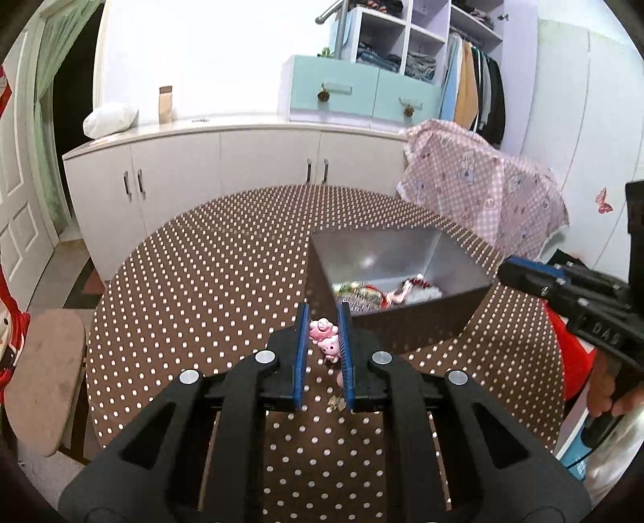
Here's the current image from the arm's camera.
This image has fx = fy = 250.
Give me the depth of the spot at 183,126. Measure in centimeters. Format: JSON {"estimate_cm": 79.7}
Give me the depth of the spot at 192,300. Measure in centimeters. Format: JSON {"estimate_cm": 21.1}
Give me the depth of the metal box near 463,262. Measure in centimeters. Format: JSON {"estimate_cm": 21.1}
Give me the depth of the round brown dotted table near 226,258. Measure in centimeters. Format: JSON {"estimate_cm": 26.8}
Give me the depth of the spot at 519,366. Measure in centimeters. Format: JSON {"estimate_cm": 17.6}
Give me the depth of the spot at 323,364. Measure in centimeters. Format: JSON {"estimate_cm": 17.8}
